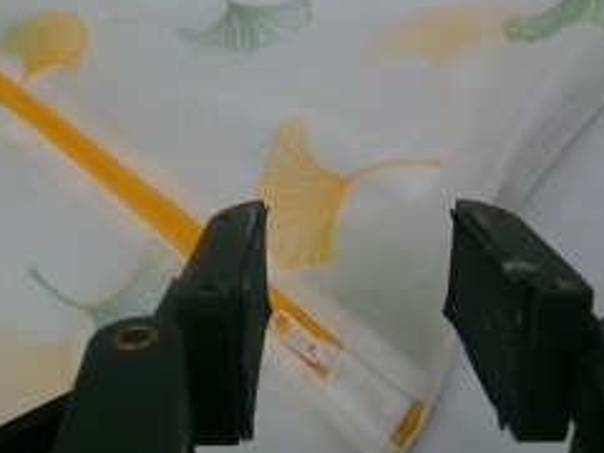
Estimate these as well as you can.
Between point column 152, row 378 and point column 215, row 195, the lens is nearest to point column 152, row 378.
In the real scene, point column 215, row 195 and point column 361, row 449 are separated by 0.10m, point to point.
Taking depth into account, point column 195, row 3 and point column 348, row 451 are 0.19m apart.
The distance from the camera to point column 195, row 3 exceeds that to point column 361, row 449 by 0.09m.
